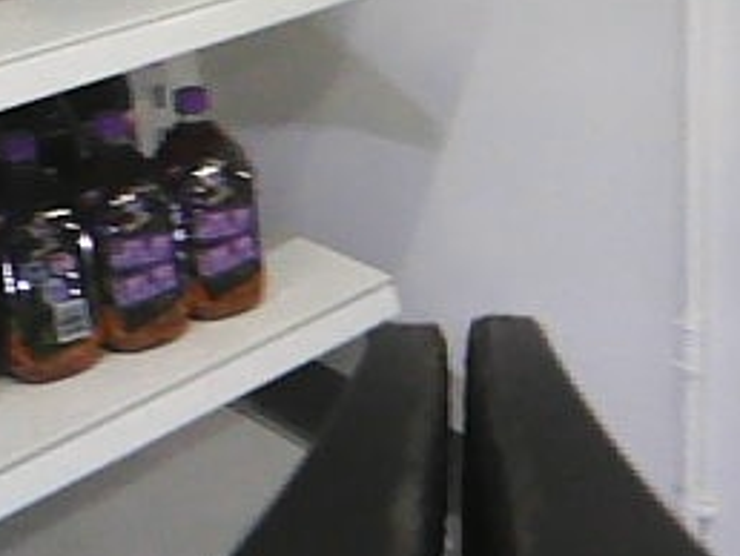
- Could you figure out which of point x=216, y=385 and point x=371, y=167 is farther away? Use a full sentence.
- In this photo, of point x=216, y=385 and point x=371, y=167, the more distant one is point x=371, y=167.
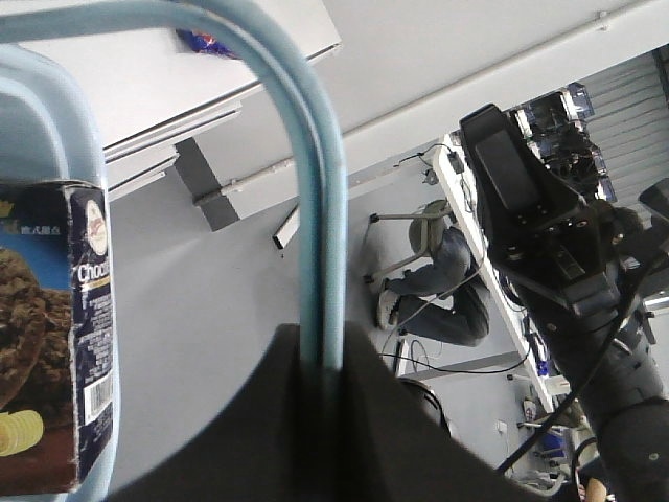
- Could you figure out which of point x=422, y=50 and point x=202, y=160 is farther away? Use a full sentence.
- In this photo, of point x=422, y=50 and point x=202, y=160, the more distant one is point x=202, y=160.
